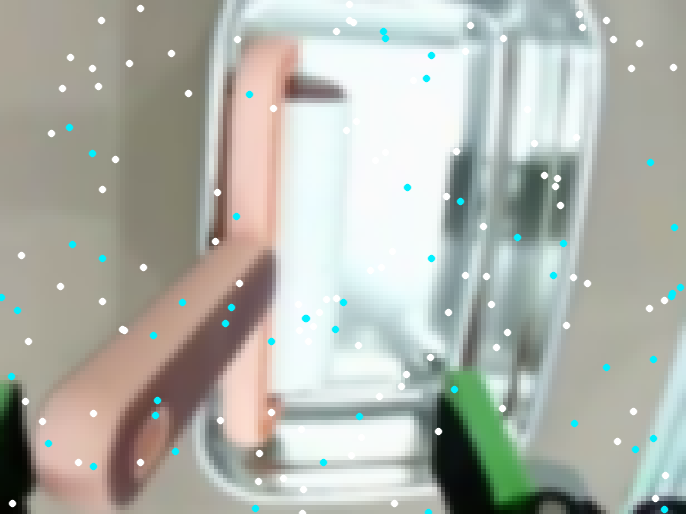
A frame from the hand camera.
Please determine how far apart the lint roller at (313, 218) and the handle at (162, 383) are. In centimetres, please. about 10.4 centimetres
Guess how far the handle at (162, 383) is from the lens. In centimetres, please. about 13.1 centimetres
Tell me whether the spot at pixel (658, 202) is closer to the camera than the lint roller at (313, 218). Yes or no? no
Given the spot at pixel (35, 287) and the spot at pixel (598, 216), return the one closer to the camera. the spot at pixel (35, 287)
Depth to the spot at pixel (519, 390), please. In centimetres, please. about 26.9 centimetres
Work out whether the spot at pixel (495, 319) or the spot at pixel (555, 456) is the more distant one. the spot at pixel (555, 456)
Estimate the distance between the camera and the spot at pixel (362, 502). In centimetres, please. about 32.8 centimetres
